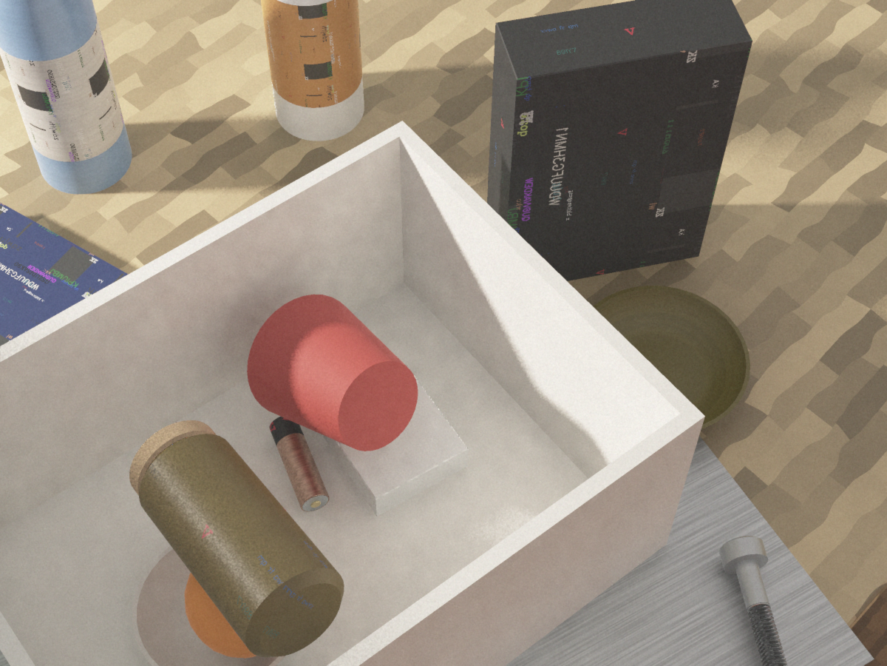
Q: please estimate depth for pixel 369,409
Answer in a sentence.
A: Pixel 369,409 lies at roughly 36.2 inches from the camera.
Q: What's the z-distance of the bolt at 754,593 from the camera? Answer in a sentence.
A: The camera's distance to the bolt at 754,593 comes out to 36.9 inches.
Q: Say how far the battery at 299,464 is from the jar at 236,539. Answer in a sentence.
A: The straight-line distance between the battery at 299,464 and the jar at 236,539 is 7.2 inches.
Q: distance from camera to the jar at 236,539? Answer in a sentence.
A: The camera sees the jar at 236,539 at a depth of 31.8 inches.
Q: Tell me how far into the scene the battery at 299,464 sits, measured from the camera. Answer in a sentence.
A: The z-distance from the camera to the battery at 299,464 is 38.9 inches.
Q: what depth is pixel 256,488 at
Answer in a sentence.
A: The distance between the lens and pixel 256,488 is 33.2 inches.
